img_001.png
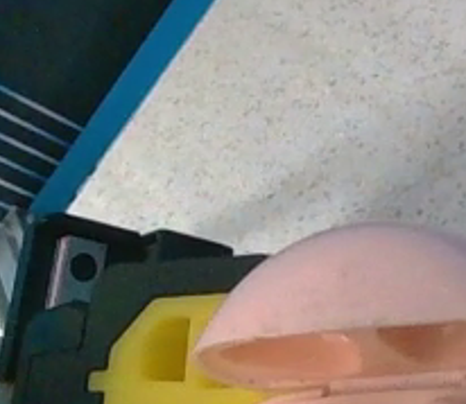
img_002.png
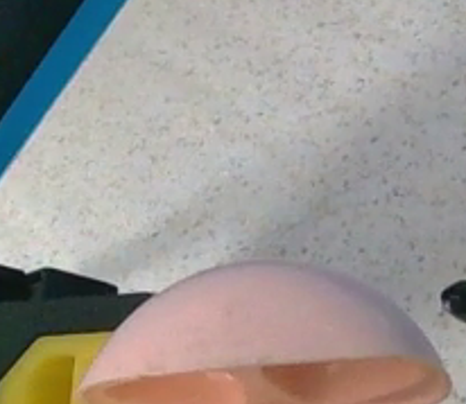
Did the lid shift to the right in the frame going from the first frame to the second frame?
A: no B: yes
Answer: A
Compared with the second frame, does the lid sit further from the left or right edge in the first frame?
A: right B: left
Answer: B
